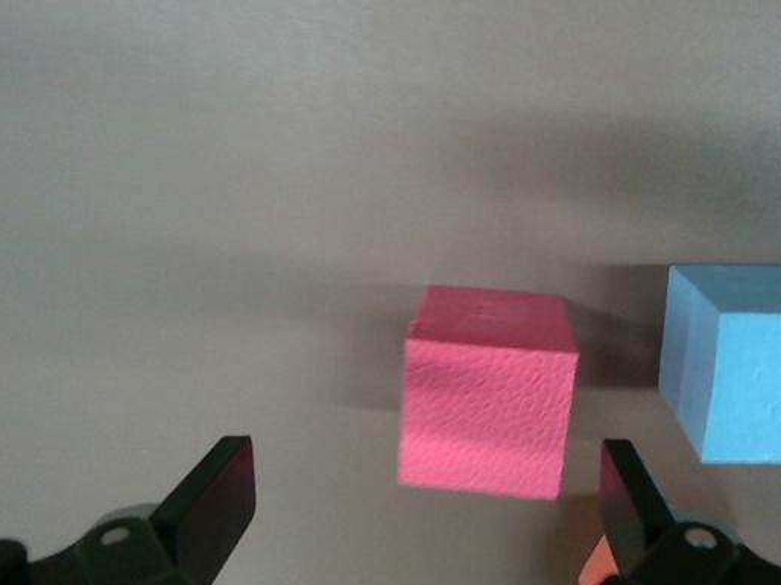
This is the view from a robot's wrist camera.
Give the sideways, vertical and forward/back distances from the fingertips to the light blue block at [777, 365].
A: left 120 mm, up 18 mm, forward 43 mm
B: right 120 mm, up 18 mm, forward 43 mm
B
